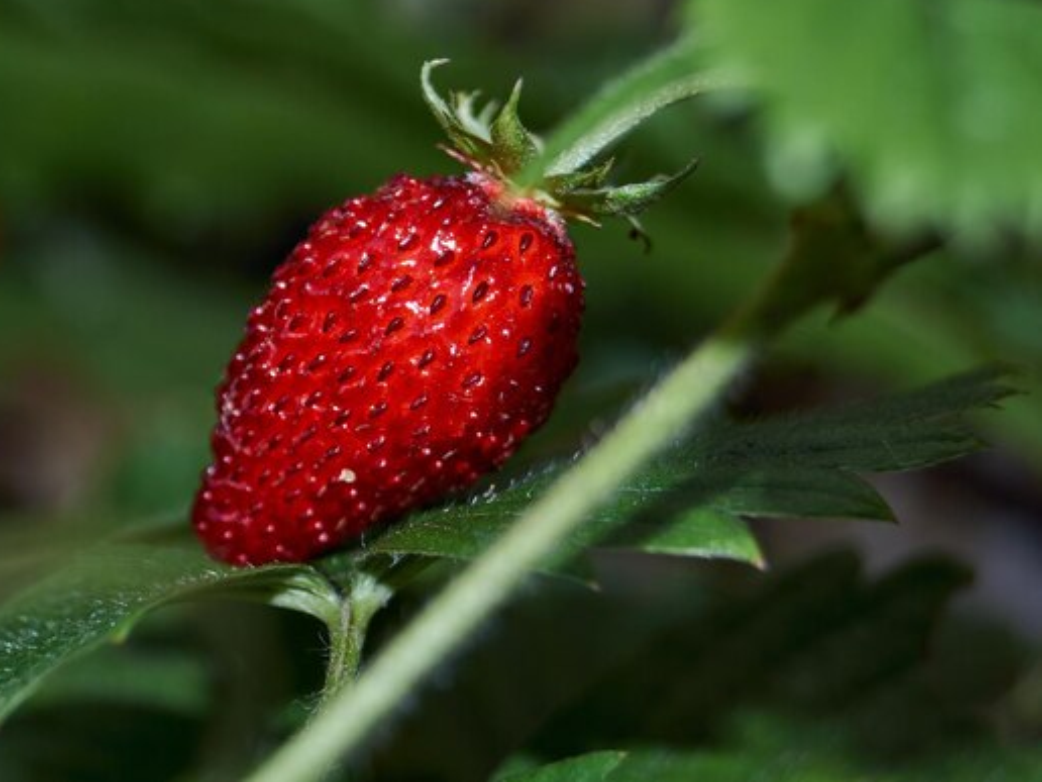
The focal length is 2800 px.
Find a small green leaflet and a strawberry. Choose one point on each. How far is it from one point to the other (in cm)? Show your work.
Small green leaflet: pixel (736, 477), depth ≈ 9.1 cm
Strawberry: pixel (398, 348), depth ≈ 9.6 cm
Offset across the image ≈ 1.2 cm
Depth offset = 9.6 − 9.1 = 0.5 cm
Distance = √(offset across the image² + depth offset²) = √(1.2² + 0.5²) = 1.3 cm
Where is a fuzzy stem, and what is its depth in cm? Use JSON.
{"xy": [622, 110], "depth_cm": 8.6}
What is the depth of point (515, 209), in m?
0.10
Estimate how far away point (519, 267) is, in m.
0.10
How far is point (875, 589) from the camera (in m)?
0.12
